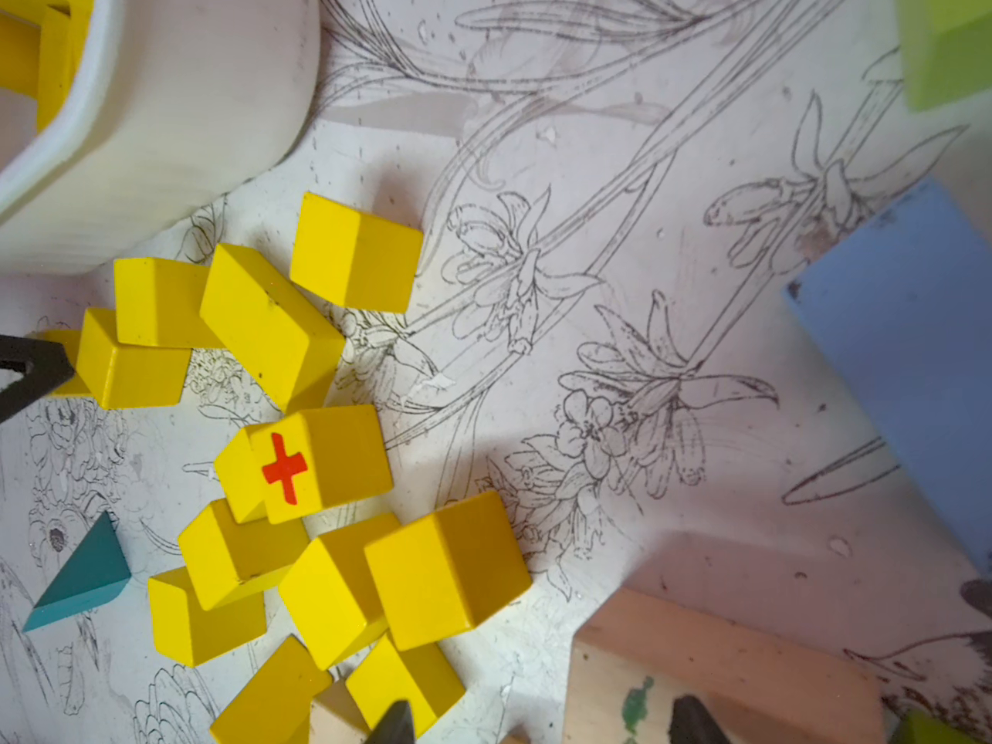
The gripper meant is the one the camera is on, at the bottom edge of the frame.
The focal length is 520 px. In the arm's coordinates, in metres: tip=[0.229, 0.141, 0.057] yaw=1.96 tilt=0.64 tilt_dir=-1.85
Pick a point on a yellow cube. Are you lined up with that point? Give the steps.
Yellow cube: pixel (448, 567)
Where the gripper would land if lowered straight down: (594, 675)
Gap right in the image ~ -0.040 m
Gap up in the image ~ 0.016 m
Image right, in the arm's axes = (cos(yaw), sin(yaw)) = (cos(1.96), sin(1.96)) = (-0.379, 0.925)
Image up, in the arm's axes = (-sin(yaw), cos(yaw)) = (-0.925, -0.379)
Move = gap right * image right + gap up * image up = -0.040 * (-0.379, 0.925) + 0.016 * (-0.925, -0.379) = (0.000, -0.043) m
Target = tip + move = (0.229, 0.141) + (0.000, -0.043) = (0.229, 0.098) m
Length of the move = sqrt(0.000**2 + (-0.043)**2) = 0.043 m
Lined up (within 0.02 m)? 0.043 >= 0.02, so no
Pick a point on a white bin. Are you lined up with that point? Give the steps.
White bin: pixel (196, 79)
Where the gripper would land if lowered straight down: (594, 675)
Gap right in the image ~ -0.113 m
Gap up in the image ~ 0.136 m
Image right, in the arm's axes = (cos(yaw), sin(yaw)) = (cos(1.96), sin(1.96)) = (-0.379, 0.925)
Image up, in the arm's axes = (-sin(yaw), cos(yaw)) = (-0.925, -0.379)
Move = gap right * image right + gap up * image up = -0.113 * (-0.379, 0.925) + 0.136 * (-0.925, -0.379) = (-0.083, -0.156) m
Target = tip + move = (0.229, 0.141) + (-0.083, -0.156) = (0.146, -0.015) m
Length of the move = sqrt((-0.083)**2 + (-0.156)**2) = 0.177 m
Lined up (within 0.02 m)? 0.177 >= 0.02, so no
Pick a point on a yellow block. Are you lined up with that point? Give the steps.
Yellow block: pixel (279, 336)
Where the gripper would land if lowered straight down: (594, 675)
Gap right in the image ~ -0.124 m
Gap up in the image ~ 0.075 m
Image right, in the arm's axes = (cos(yaw), sin(yaw)) = (cos(1.96), sin(1.96)) = (-0.379, 0.925)
Image up, in the arm's axes = (-sin(yaw), cos(yaw)) = (-0.925, -0.379)
Move = gap right * image right + gap up * image up = -0.124 * (-0.379, 0.925) + 0.075 * (-0.925, -0.379) = (-0.022, -0.143) m
Target = tip + move = (0.229, 0.141) + (-0.022, -0.143) = (0.207, -0.002) m
Length of the move = sqrt((-0.022)**2 + (-0.143)**2) = 0.145 m
Lined up (within 0.02 m)? 0.145 >= 0.02, so no
